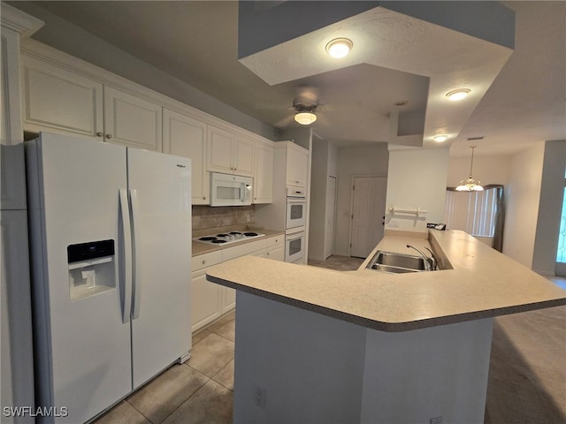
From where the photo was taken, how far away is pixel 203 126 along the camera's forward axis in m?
2.55

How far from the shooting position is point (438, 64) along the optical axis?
1.26m

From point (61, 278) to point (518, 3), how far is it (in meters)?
2.98

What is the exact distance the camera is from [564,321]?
2.84m

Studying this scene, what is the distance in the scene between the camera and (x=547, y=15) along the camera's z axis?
1426 mm

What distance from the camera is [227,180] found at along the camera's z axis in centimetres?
287

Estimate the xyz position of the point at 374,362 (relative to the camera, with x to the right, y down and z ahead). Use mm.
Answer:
(371, 611, 957)

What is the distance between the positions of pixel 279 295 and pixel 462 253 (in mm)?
1796

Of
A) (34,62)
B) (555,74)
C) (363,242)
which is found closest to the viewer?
(34,62)

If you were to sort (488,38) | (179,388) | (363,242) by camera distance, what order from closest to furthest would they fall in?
1. (488,38)
2. (179,388)
3. (363,242)

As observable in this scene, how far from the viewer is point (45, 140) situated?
3.90ft

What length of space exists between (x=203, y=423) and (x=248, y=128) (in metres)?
3.32

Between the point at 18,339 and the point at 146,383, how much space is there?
2.86 feet

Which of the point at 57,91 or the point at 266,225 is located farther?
the point at 266,225

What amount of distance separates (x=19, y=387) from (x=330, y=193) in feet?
16.4

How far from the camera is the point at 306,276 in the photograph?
1.18m

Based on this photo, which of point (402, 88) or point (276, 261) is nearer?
point (276, 261)

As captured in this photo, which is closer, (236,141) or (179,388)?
(179,388)

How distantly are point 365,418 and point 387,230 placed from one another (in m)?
2.86

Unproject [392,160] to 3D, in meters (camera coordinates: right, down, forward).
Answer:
(1.60, -0.76, 3.45)

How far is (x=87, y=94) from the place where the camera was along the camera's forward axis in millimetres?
1643

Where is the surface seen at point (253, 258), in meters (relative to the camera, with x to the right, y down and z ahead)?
(-0.19, 0.29, 1.50)

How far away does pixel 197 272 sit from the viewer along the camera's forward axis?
7.32 ft
